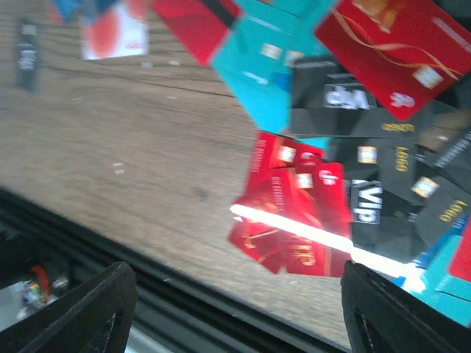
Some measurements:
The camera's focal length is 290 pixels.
Of the red credit card at (391, 42) or the black card at (26, 51), which one would someone be wrong to call the one on the left in this photo?
The red credit card.
When pixel columns are numbered from the left, which object has the smaller column index, the red credit card at (391, 42) or the black card at (26, 51)?
The black card.
